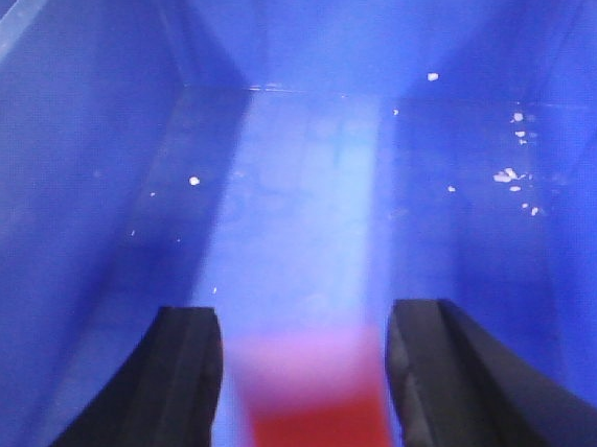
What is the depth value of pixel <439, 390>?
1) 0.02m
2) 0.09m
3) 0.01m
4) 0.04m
2
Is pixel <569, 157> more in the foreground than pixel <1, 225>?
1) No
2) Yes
1
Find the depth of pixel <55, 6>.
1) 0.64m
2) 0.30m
2
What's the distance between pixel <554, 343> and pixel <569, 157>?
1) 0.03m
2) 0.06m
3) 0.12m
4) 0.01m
3
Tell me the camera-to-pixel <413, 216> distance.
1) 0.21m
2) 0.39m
2
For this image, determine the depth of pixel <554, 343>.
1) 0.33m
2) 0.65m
1
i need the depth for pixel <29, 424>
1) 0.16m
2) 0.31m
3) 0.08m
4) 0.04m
2
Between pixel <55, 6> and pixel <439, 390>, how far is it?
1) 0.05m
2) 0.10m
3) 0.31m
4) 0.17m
3
